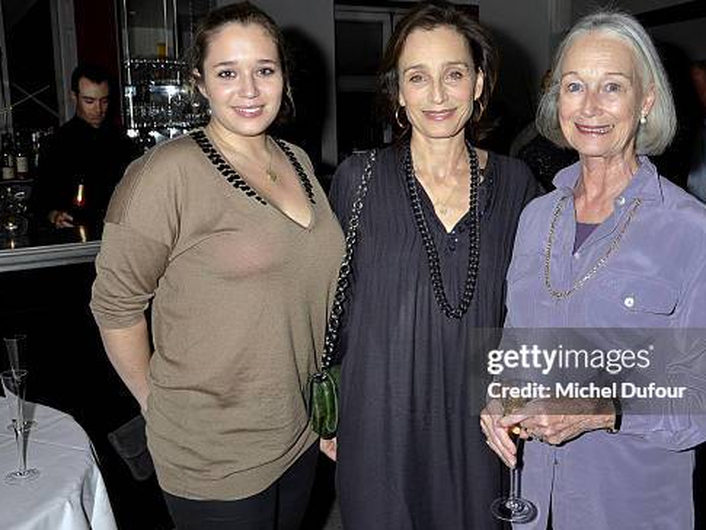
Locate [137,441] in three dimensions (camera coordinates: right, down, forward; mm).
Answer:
(-522, 429, 1751)

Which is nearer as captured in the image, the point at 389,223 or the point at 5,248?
the point at 389,223

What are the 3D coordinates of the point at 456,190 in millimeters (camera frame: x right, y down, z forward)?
(252, -183, 1721)

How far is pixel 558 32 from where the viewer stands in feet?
33.4

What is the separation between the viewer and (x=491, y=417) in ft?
4.48

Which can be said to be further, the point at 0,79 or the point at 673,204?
the point at 0,79

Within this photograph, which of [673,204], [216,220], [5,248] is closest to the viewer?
[673,204]

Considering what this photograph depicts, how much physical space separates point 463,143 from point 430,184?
15 centimetres

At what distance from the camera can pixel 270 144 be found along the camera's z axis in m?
1.81

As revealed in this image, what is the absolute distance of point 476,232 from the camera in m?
1.64

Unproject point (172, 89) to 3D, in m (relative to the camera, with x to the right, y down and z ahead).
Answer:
(-1.86, -1.82, 7.46)

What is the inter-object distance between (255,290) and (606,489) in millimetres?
806

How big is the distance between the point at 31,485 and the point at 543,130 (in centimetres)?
141

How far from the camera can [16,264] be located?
2810 mm

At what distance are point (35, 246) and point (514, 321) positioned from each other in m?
2.09

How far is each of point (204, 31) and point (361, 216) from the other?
0.55 metres

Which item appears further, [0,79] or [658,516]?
[0,79]

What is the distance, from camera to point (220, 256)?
1498mm

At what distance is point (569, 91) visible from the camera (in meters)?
1.44

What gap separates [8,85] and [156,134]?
1451mm

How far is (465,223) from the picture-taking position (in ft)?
5.42

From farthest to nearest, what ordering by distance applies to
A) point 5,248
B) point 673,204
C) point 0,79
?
point 0,79 → point 5,248 → point 673,204

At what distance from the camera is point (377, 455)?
63.8 inches
